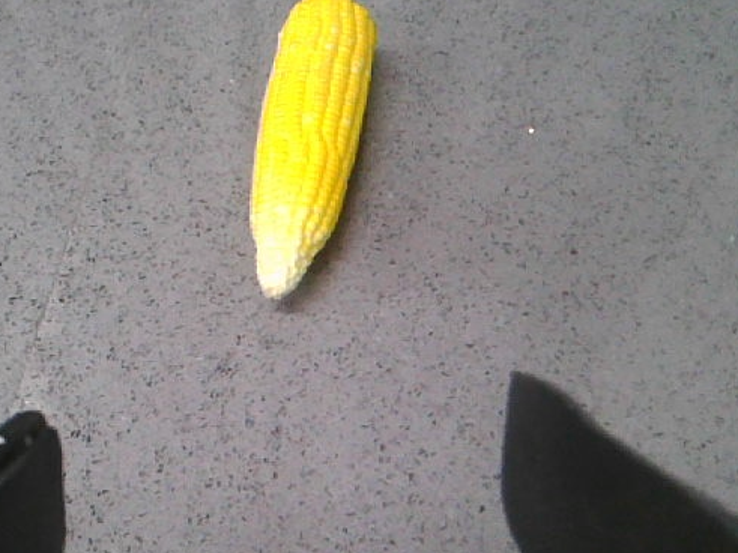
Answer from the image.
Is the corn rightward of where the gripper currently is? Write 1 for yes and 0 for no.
1
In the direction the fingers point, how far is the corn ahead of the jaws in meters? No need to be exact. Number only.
0.25
